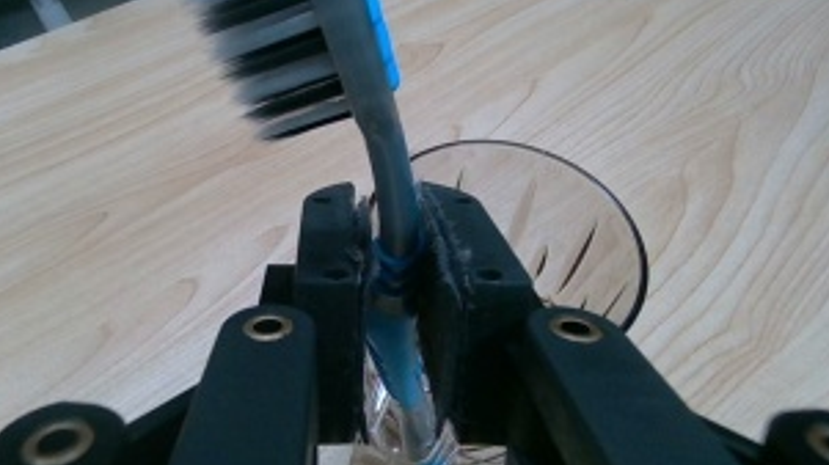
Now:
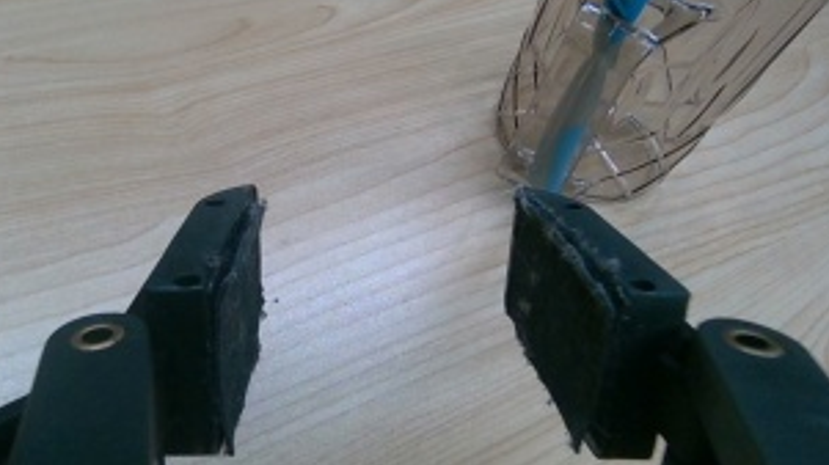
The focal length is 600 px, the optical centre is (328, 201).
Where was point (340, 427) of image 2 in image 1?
out of view
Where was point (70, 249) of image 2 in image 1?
out of view
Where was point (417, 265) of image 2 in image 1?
out of view
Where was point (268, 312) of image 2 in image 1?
out of view
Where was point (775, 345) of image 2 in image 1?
on the gripper
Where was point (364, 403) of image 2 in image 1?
out of view
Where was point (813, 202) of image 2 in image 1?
[705, 393]
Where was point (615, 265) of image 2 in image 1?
on the gripper
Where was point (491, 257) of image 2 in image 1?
out of view
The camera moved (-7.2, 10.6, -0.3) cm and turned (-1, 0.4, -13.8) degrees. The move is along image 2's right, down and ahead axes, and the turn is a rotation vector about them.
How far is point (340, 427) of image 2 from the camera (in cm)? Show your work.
Same point in image 1: out of view, so can't triangulate
Estimated depth ≈ 16.2 cm
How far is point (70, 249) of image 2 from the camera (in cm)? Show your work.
Same point in image 1: out of view, so can't triangulate
Estimated depth ≈ 18.4 cm
